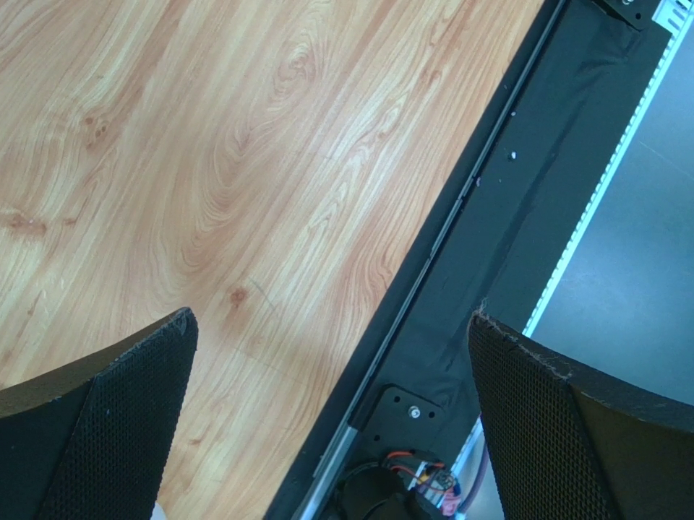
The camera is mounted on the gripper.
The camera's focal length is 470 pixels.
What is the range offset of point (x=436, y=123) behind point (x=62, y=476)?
About 13.8 inches
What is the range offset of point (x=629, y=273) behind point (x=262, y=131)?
About 4.3 inches
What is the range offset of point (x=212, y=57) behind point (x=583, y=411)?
About 11.3 inches
